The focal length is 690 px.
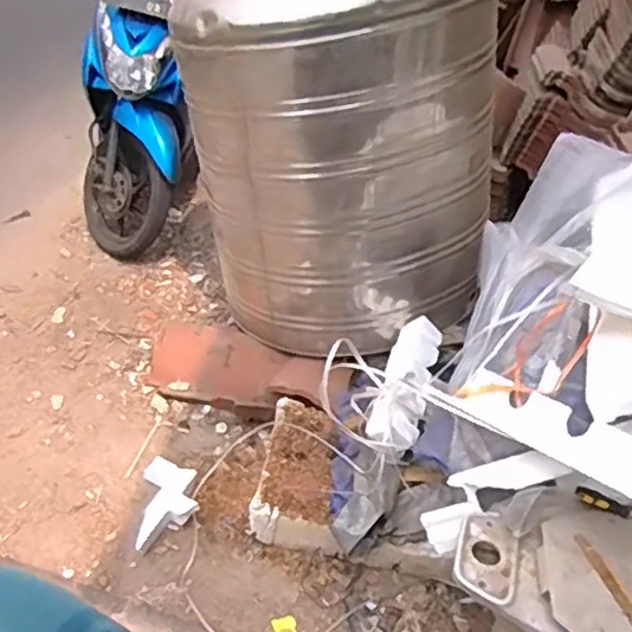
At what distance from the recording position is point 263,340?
209.9 cm

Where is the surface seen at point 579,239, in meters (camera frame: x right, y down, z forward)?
(0.618, -0.172, 1.763)

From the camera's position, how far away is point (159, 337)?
226.2cm

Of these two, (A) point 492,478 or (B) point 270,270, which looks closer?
(A) point 492,478

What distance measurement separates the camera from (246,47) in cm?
168.0

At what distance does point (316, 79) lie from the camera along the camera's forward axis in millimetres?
1730

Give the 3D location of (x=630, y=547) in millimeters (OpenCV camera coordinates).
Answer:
(576, 433, 1307)

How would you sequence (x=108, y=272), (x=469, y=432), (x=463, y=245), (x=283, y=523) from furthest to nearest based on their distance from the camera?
(x=108, y=272) > (x=463, y=245) > (x=283, y=523) > (x=469, y=432)

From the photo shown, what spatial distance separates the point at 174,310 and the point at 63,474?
76.3 cm

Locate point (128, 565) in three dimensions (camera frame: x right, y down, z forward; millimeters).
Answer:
(-463, 615, 1601)

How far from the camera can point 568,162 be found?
1951 mm

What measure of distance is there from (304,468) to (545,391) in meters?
0.604

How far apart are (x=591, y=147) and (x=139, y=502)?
152.5 centimetres

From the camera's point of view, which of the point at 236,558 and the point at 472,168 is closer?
the point at 236,558

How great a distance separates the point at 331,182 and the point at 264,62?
34.5 centimetres

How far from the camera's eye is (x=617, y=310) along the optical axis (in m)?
1.364

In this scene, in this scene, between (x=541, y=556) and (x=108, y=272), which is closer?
(x=541, y=556)

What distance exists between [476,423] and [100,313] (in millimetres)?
1408

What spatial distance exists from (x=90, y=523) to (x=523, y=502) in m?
1.050

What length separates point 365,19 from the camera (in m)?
1.658

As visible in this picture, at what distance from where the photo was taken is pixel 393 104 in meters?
1.786

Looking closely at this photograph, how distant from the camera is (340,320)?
2.039 meters

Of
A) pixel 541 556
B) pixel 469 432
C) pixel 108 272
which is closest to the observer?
pixel 541 556
